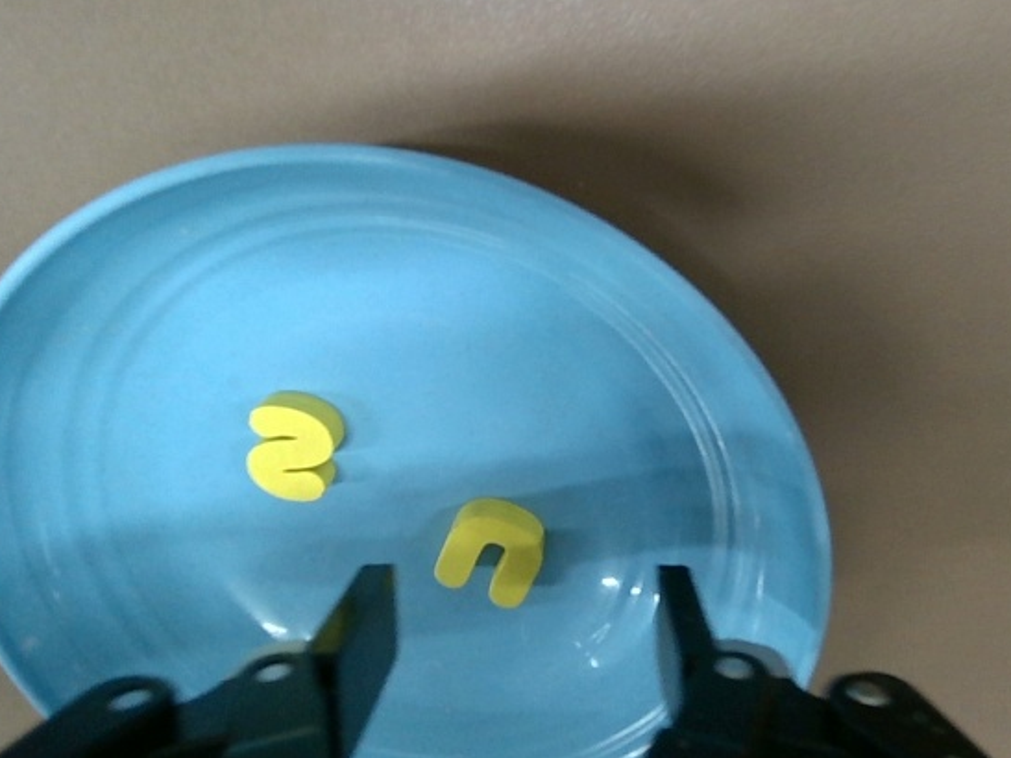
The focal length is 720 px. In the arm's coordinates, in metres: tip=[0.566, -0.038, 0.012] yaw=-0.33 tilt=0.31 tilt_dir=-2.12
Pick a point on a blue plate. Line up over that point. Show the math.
Blue plate: pixel (712, 413)
Where the gripper would land: (528, 573)
Gap right in the image ≈ 0.041 m
Gap up in the image ≈ 0.046 m
Image right, in the arm's axes = (cos(yaw), sin(yaw)) = (cos(-0.33), sin(-0.33)) = (0.946, -0.324)
Image up, in the arm's axes = (-sin(yaw), cos(yaw)) = (0.324, 0.946)
Move = gap right * image right + gap up * image up = 0.041 * (0.946, -0.324) + 0.046 * (0.324, 0.946) = (0.054, 0.030) m
Goal = tip + move = (0.566, -0.038) + (0.054, 0.030) = (0.620, -0.008) m
Distance to move = sqrt(0.054^2 + 0.030^2) = 0.062 m
Already lined up (within 0.02 m)? 0.062 >= 0.02, so no
